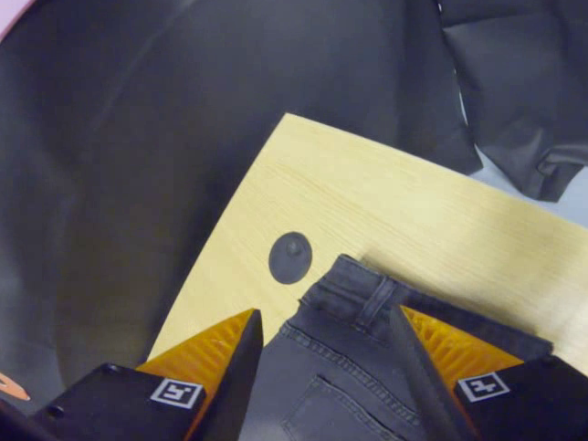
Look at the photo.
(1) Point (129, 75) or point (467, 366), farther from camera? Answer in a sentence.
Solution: Point (129, 75) is farther.
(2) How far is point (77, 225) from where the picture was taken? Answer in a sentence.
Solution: I'd say 28.3 cm.
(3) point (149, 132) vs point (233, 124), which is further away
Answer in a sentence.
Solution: Point (233, 124) is more distant.
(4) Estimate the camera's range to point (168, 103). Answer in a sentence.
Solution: Its depth is about 28.5 cm.
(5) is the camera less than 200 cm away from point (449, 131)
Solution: Yes
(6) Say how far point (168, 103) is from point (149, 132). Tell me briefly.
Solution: Around 4.3 cm, point to point.
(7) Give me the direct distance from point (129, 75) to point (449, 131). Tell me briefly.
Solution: Roughly 74.8 cm in a straight line.
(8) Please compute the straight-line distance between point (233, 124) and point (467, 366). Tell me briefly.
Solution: ~36.1 cm
